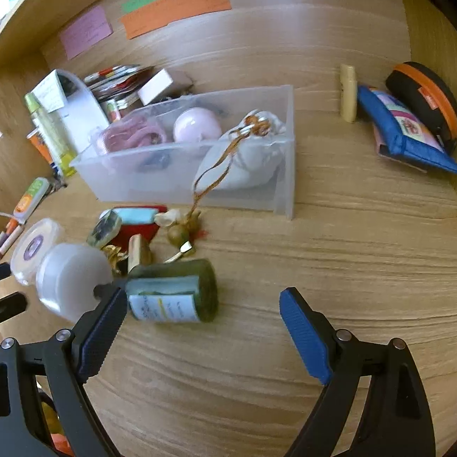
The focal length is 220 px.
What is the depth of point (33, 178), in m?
0.389
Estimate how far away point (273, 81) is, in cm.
29.7
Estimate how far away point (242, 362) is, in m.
0.119
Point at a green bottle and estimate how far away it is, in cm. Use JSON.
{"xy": [177, 291], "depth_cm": 12.2}
